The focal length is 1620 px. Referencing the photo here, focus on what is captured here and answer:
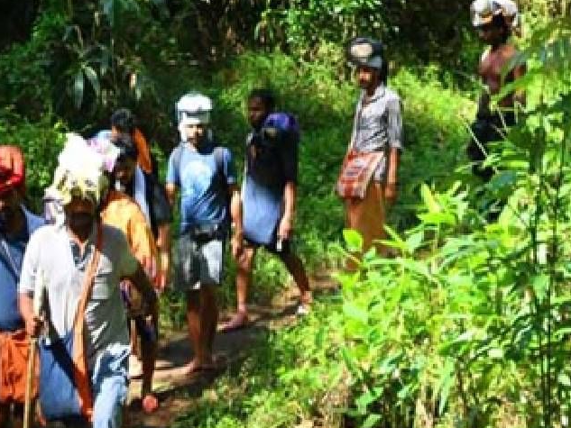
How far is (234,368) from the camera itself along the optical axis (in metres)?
9.47

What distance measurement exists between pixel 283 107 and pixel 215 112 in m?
0.73

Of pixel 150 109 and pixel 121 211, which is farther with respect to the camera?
pixel 150 109

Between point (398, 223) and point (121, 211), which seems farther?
point (398, 223)

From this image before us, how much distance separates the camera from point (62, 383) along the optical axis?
7.01 m

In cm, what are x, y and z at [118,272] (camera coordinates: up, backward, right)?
(-26, -707, -73)

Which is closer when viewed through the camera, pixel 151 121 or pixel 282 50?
pixel 151 121

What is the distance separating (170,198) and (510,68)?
12.9ft

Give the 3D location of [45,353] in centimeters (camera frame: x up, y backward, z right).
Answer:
(-61, -706, -105)

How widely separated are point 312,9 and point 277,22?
43 cm

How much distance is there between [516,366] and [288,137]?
368cm

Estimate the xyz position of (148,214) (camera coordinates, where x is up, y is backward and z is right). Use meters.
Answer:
(0.00, -9.24, -0.78)

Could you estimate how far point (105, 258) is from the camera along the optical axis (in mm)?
7048

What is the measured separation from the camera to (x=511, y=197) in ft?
23.3

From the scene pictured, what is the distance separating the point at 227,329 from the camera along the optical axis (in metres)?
10.5

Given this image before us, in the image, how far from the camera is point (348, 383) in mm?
7609

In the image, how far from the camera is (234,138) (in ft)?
47.6

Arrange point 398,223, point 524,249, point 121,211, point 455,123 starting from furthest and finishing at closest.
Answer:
point 455,123 → point 398,223 → point 121,211 → point 524,249

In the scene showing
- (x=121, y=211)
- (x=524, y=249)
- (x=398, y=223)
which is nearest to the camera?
(x=524, y=249)

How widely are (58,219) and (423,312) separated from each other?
1715 mm

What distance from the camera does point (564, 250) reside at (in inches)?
270

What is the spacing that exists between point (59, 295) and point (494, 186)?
6.33 ft

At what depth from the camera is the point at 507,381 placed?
22.4ft
